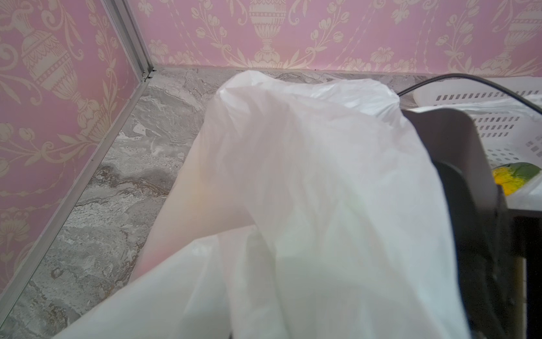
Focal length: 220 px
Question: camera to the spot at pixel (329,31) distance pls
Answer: 49 cm

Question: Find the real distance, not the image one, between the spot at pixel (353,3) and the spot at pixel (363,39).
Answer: 8 cm

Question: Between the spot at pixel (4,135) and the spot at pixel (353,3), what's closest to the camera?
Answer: the spot at pixel (4,135)

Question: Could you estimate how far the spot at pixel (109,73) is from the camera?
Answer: 46 cm

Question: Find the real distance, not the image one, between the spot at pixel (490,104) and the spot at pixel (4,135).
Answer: 71 cm

